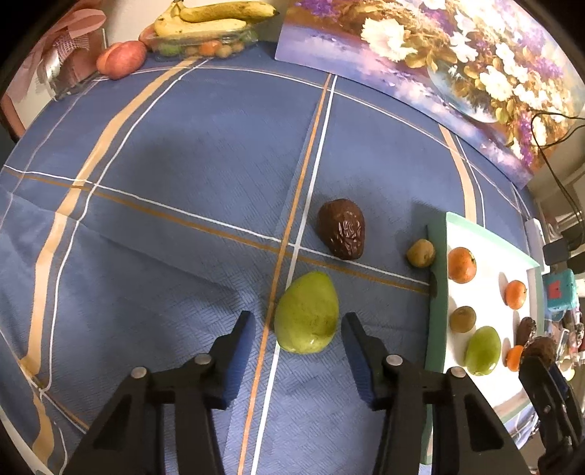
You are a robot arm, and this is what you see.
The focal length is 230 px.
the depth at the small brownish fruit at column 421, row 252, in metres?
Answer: 0.166 metres from the camera.
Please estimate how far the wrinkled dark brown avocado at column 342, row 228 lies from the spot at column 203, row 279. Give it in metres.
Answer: About 0.100 metres.
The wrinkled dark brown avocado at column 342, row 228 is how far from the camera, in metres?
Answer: Looks like 0.148 metres.
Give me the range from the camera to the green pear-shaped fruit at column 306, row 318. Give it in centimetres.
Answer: Roughly 11.9 centimetres from the viewpoint.
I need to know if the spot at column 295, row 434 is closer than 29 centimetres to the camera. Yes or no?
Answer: yes
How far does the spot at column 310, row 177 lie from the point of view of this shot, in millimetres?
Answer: Roughly 183 millimetres from the viewpoint.
